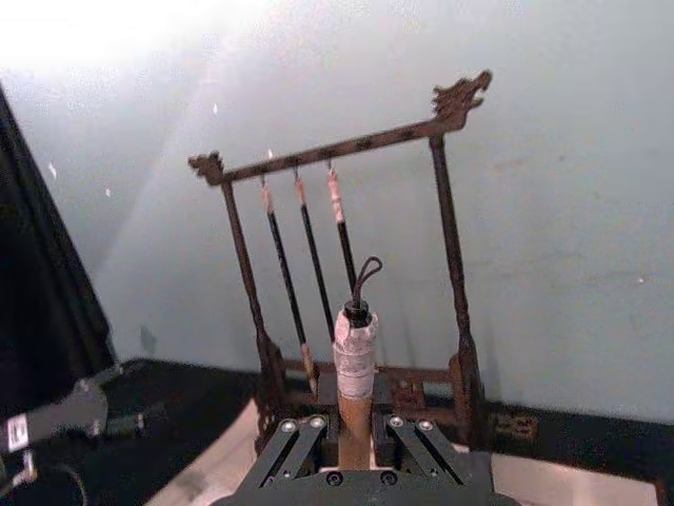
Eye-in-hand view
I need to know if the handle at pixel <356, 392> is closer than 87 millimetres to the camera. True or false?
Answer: False
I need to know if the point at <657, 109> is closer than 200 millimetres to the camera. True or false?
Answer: False
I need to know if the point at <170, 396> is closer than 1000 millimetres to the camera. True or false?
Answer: True
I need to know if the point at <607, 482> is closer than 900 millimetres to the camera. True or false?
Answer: True
